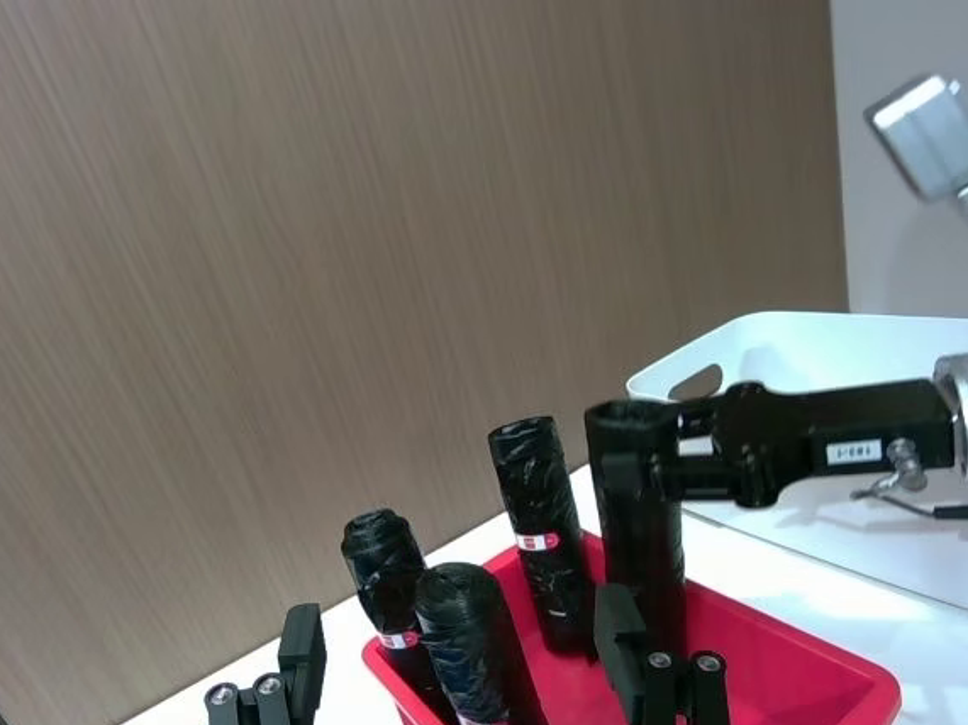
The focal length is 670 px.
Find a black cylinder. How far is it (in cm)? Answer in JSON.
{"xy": [468, 630], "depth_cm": 29.2}
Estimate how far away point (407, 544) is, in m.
0.385
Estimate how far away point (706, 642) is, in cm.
39.5
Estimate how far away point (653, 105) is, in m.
0.667
